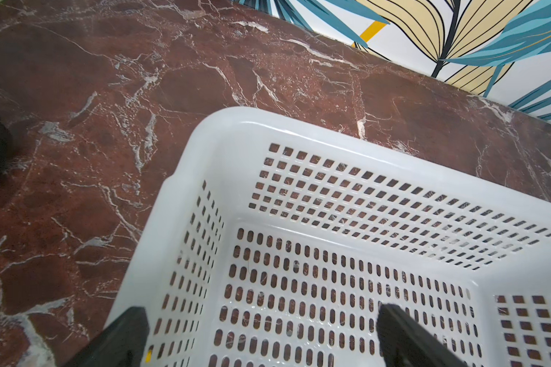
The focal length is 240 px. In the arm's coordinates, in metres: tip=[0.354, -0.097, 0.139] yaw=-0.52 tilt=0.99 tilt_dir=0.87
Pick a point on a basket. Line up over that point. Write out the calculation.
Basket: at (304, 225)
Where the gripper would land: (222, 316)
Offset right in the picture ~ 0.070 m
Offset up in the picture ~ 0.071 m
Picture right, in the arm's axes = (cos(yaw), sin(yaw)) = (cos(-0.52), sin(-0.52)) = (0.868, -0.497)
Picture up, in the arm's axes = (-sin(yaw), cos(yaw)) = (0.497, 0.868)
Move = offset right * picture right + offset up * picture up = 0.070 * (0.868, -0.497) + 0.071 * (0.497, 0.868) = (0.096, 0.027) m
Target = tip + move = (0.354, -0.097) + (0.096, 0.027) = (0.450, -0.070) m
Distance to move = sqrt(0.096**2 + 0.027**2) = 0.100 m
Lined up before moving (within 0.02 m)? 0.100 >= 0.02, so no
